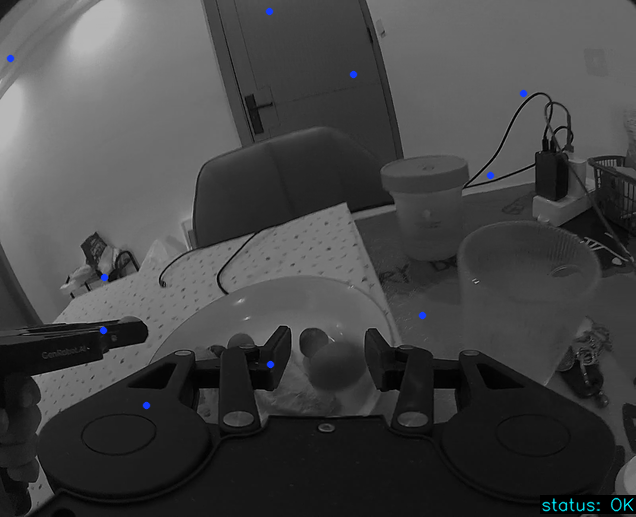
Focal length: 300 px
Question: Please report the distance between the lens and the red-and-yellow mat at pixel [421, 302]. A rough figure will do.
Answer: Relative to the camera, the red-and-yellow mat at pixel [421, 302] sits at a depth of 276 millimetres.

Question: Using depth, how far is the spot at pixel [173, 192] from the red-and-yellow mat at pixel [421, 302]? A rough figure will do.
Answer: The real-world distance between the spot at pixel [173, 192] and the red-and-yellow mat at pixel [421, 302] is approximately 1744 millimetres.

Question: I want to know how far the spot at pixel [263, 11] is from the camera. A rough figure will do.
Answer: The camera's distance to the spot at pixel [263, 11] comes out to 1174 millimetres.

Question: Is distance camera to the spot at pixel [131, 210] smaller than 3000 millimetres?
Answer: Yes.

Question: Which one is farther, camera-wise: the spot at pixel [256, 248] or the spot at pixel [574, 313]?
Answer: Of the spot at pixel [256, 248] and the spot at pixel [574, 313], the one sitting further away is the spot at pixel [256, 248].

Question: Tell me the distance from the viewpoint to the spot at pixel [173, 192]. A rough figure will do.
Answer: The camera is separated from the spot at pixel [173, 192] by 1608 millimetres.

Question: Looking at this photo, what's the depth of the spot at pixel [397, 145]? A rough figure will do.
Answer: The distance between the lens and the spot at pixel [397, 145] is 1617 millimetres.

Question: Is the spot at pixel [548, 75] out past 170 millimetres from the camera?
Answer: Yes.

